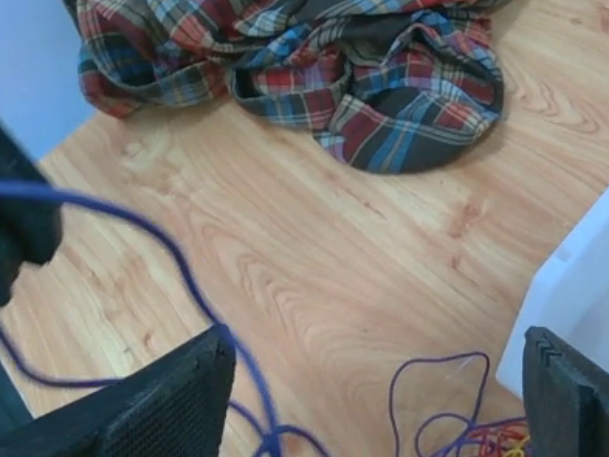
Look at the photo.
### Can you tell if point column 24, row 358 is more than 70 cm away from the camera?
no

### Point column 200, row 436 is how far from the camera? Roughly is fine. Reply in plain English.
It's 13 cm away.

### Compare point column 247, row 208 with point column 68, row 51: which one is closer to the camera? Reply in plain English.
It looks like point column 247, row 208 is nearer.

